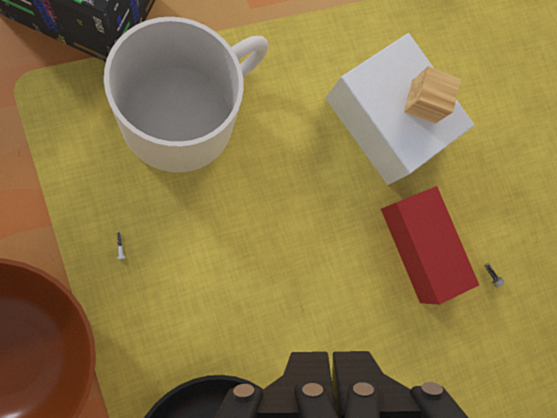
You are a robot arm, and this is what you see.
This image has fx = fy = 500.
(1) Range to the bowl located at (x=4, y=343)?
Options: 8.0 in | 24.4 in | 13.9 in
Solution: 13.9 in
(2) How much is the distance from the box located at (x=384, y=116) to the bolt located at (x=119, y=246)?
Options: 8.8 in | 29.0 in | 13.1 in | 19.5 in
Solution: 8.8 in
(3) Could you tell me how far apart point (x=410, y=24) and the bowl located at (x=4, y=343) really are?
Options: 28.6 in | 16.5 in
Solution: 16.5 in
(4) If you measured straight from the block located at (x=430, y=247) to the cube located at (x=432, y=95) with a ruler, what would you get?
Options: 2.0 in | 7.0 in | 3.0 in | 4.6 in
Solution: 4.6 in
